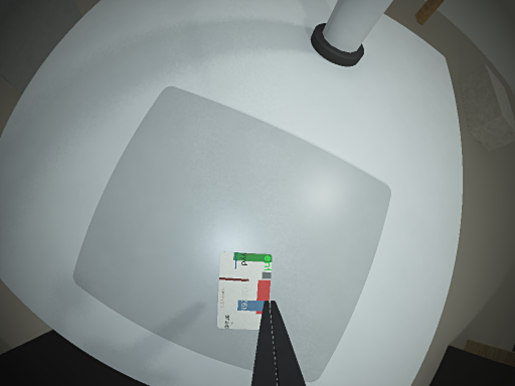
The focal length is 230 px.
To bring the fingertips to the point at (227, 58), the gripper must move 4.8 cm left, 23.9 cm up and 17.1 cm forward.
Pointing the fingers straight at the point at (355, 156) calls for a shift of 11.9 cm right and 10.1 cm up.
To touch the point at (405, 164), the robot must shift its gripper 21.1 cm right, 9.5 cm up and 15.6 cm forward.
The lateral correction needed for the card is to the left.
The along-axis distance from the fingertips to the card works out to 8.0 cm.
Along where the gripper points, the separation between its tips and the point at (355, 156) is 14.6 cm.
